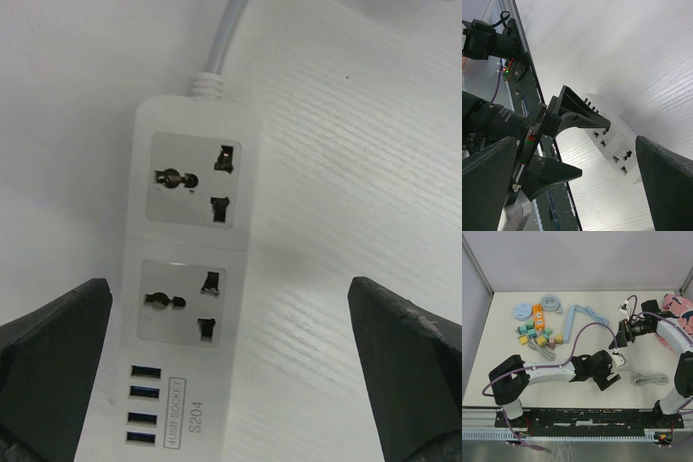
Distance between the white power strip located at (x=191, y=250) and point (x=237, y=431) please Roughly 10.7 centimetres
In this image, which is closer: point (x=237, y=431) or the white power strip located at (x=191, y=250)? The white power strip located at (x=191, y=250)
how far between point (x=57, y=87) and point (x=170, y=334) Roughly 11.7 centimetres
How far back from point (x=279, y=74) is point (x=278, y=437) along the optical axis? Roughly 3.1 centimetres
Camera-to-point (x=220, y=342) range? Roughly 16.8 centimetres
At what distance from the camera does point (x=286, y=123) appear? Roughly 18.2 centimetres
